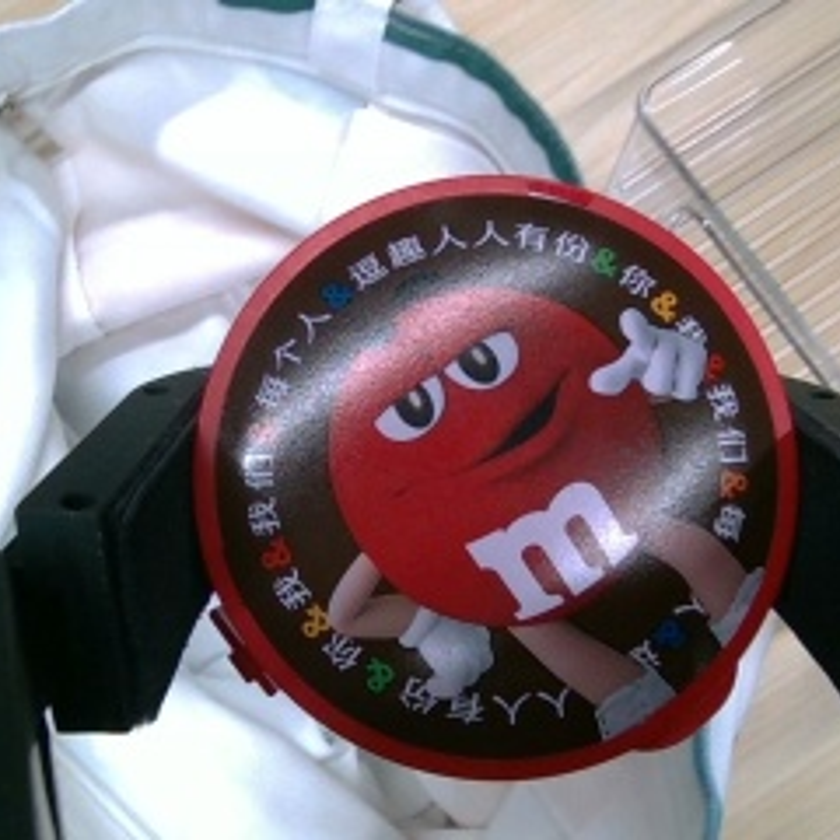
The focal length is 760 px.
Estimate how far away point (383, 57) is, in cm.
24.1
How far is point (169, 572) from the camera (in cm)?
8.0
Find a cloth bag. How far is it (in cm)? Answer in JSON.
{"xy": [176, 131], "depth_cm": 26.8}
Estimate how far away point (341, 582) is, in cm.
8.3
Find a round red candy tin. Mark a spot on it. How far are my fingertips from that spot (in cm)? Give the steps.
Where the fingertips would meet: pixel (498, 433), depth ≈ 11.2 cm
Round red candy tin: pixel (495, 460), depth ≈ 8.3 cm
Ahead = object depth - fingertip depth = 8.3 - 11.2 = -2.9 cm
Right of the fingertips ≈ -0.3 cm
Down from the fingertips ≈ 0.2 cm
Total distance = √(ahead² + right² + down²) = √((-2.9)² + (-0.3)² + 0.2²) = 2.9 cm
